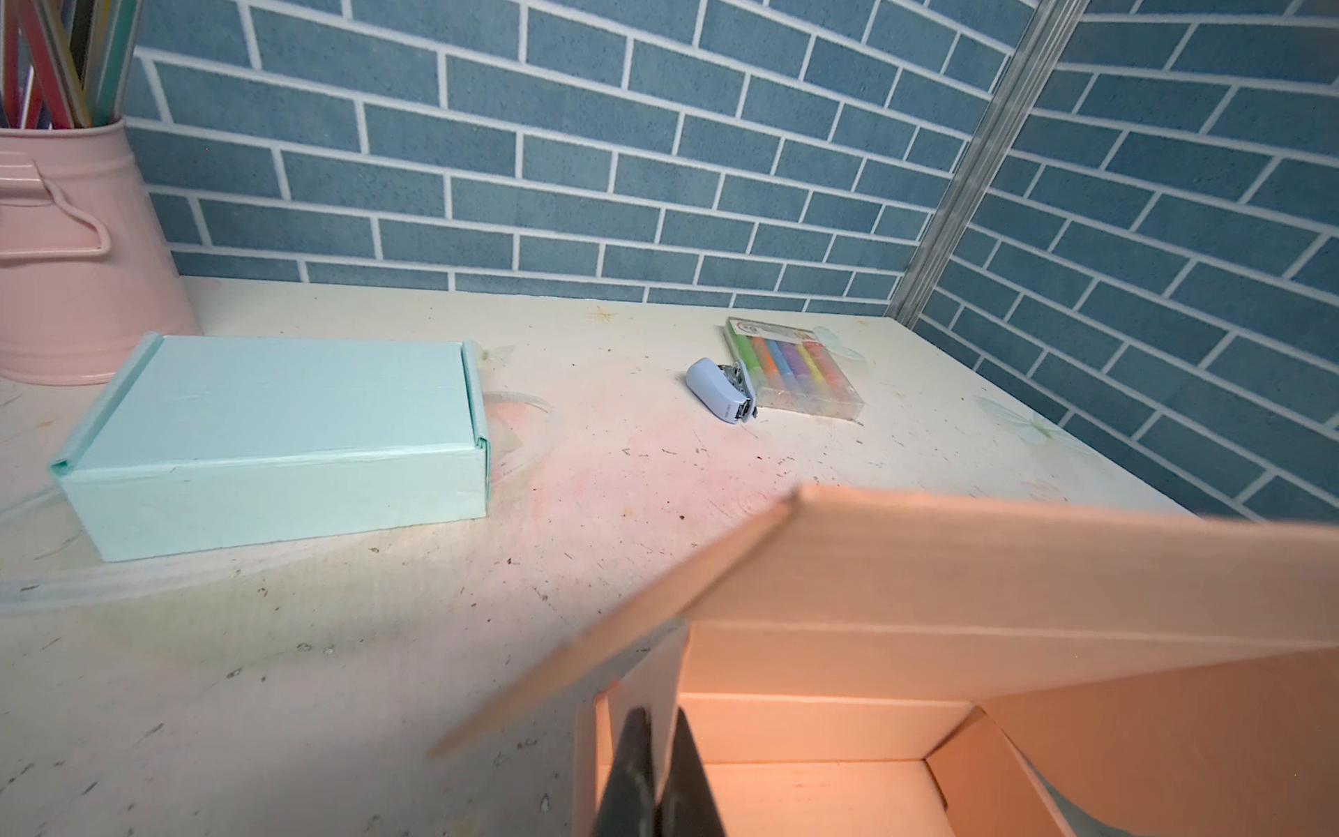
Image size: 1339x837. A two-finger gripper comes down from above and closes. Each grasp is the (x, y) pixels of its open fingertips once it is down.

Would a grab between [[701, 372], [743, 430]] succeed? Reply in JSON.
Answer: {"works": true}

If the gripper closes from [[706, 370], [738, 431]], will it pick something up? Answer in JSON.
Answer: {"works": true}

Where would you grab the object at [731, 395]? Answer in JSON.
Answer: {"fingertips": [[672, 381], [769, 416]]}

